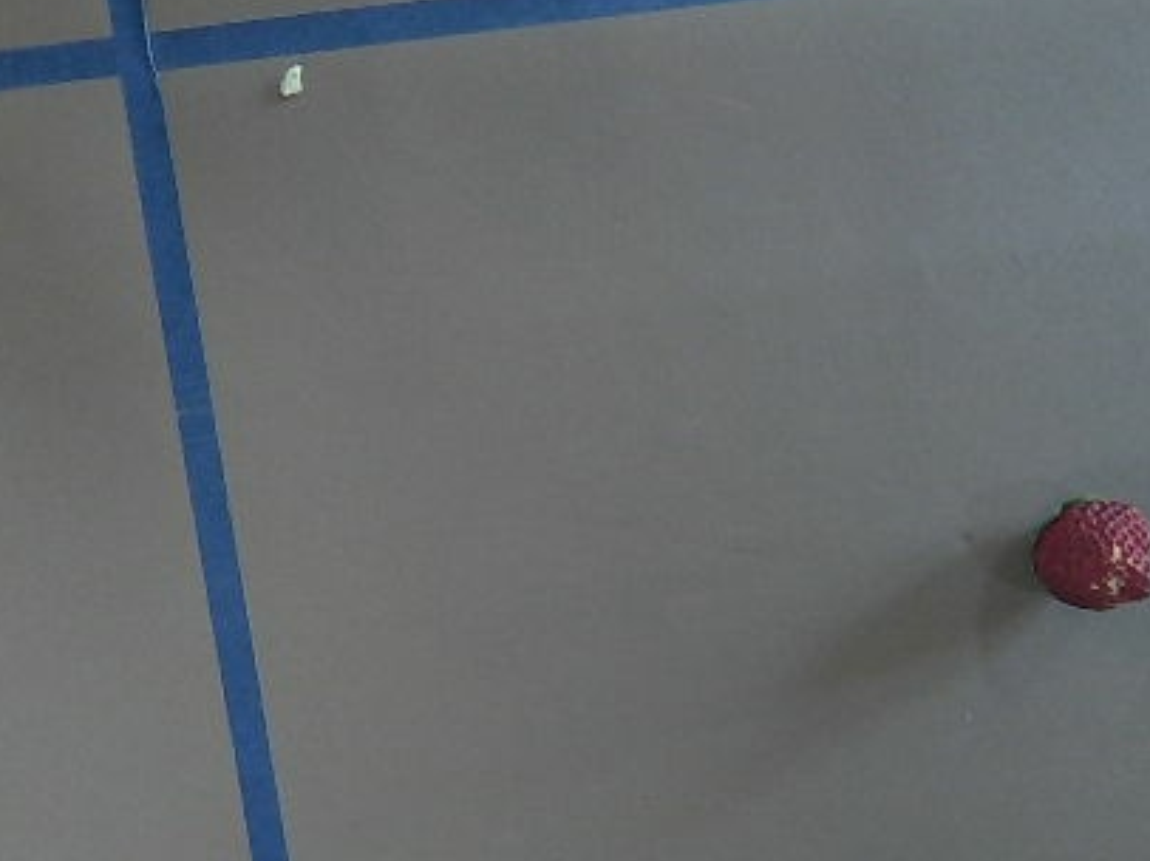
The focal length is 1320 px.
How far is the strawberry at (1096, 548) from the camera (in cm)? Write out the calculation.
Actual size ≈ 2.9 cm
Opposite edges: (1096, 502), (1096, 610)
Apparent size = 610 − 502 = 108 px
Depth = focal length × actual size / apparent size = 1320 × 2.9 / 108 = 35.4 cm
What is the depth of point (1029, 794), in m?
0.381
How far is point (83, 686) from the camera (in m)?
0.355
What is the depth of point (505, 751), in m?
0.366
